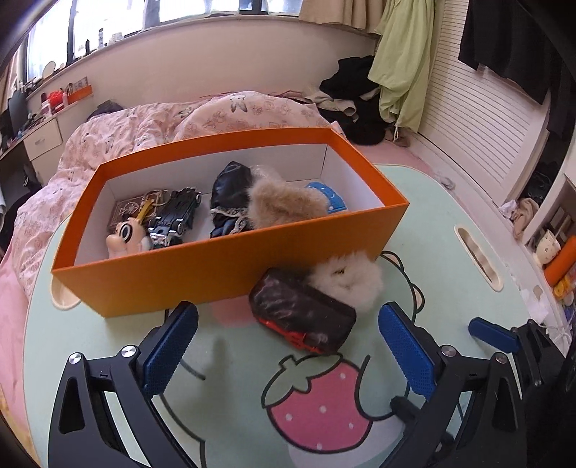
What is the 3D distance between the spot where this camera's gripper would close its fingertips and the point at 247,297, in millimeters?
40

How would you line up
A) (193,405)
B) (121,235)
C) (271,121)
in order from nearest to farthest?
(193,405)
(121,235)
(271,121)

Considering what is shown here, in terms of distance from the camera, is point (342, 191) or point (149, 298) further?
point (342, 191)

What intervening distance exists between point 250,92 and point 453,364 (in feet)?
2.153

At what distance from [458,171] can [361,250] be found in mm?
926

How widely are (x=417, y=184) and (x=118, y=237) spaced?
0.375 m

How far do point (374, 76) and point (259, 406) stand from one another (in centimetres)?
120.9

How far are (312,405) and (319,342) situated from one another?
4.9 centimetres

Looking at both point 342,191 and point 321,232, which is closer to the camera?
point 321,232

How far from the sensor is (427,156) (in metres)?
0.863

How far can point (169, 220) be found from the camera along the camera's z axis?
164 mm

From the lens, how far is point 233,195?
16.2cm

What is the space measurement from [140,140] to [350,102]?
105.0 centimetres

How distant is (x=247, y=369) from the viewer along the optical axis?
123 mm

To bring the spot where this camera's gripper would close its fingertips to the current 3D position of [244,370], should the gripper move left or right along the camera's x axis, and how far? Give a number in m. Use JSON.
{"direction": "left", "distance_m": 0.029}

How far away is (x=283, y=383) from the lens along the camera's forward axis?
11.9 cm

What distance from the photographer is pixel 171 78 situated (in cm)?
81.2

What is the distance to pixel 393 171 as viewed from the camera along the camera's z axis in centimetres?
30.5

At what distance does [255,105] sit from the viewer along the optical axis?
0.476 meters

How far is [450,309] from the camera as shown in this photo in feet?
0.526

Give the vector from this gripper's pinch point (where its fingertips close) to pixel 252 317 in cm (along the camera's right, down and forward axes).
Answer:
(-2.6, 1.8, 1.7)

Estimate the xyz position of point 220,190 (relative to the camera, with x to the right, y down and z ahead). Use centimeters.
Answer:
(-5.3, -4.0, 16.2)

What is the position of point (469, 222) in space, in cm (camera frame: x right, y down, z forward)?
(26.5, -2.9, 24.4)

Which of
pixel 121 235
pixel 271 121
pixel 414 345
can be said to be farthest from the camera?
pixel 271 121

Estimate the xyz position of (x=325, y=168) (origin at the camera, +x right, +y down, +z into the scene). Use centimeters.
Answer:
(4.1, -8.3, 23.5)

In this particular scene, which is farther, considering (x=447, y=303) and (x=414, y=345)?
(x=447, y=303)

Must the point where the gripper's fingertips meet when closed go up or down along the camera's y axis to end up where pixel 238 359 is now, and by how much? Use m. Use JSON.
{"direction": "down", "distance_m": 0.041}
